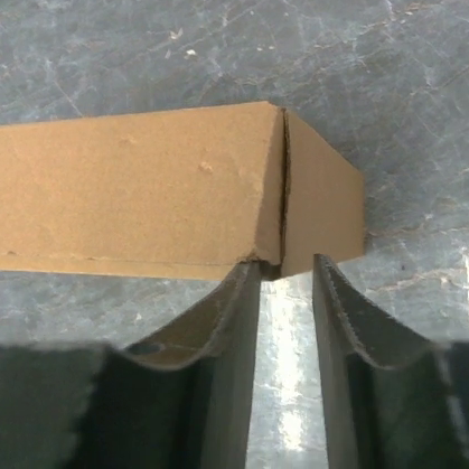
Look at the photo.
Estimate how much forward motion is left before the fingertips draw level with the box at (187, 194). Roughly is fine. Along where the gripper points, the separation between its tips and the box is 2 cm.
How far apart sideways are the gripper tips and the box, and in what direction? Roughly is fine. In the left-right direction, the box is displaced from the claw by 3 cm to the left.
